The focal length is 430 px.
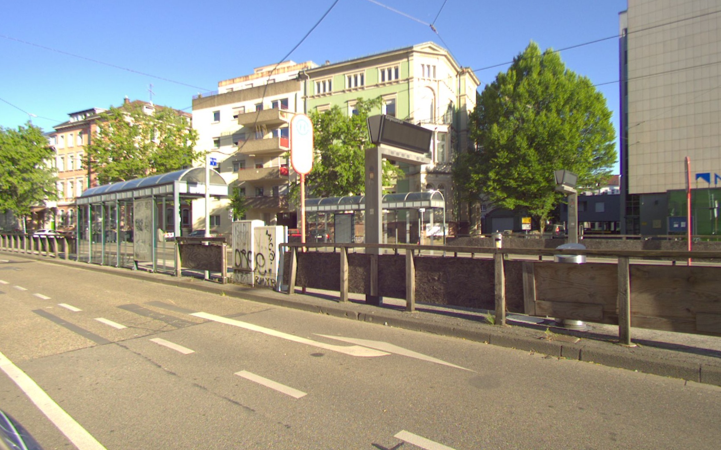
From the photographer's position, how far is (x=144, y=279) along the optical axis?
11.6m

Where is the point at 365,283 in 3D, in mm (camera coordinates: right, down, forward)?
(82, 962, 7213)

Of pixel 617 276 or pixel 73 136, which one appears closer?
pixel 617 276

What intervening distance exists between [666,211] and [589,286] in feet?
114

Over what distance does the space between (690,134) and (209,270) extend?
1419 inches

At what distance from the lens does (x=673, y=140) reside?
106 ft

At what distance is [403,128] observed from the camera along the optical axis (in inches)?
301

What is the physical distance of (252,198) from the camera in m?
43.5

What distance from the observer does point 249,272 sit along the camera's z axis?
30.8 feet

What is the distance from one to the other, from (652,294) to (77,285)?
12252mm

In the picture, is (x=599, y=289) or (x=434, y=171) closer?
(x=599, y=289)

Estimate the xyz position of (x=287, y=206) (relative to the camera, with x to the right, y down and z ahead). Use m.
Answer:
(-7.21, -1.74, 41.49)

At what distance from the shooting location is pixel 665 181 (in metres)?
32.7

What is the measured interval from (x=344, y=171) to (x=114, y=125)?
2800cm

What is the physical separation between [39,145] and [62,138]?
420 centimetres

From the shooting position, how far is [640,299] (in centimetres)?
470

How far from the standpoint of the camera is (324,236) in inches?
1259

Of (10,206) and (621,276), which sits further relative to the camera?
(10,206)

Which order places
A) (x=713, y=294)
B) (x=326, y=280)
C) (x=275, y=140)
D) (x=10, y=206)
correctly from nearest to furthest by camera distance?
(x=713, y=294) < (x=326, y=280) < (x=275, y=140) < (x=10, y=206)

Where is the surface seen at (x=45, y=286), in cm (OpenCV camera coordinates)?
(-815, 155, 1090)

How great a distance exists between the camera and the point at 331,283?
7.73m

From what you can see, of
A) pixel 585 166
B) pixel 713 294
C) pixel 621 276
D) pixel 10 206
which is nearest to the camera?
pixel 713 294

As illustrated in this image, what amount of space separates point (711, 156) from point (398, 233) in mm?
23303
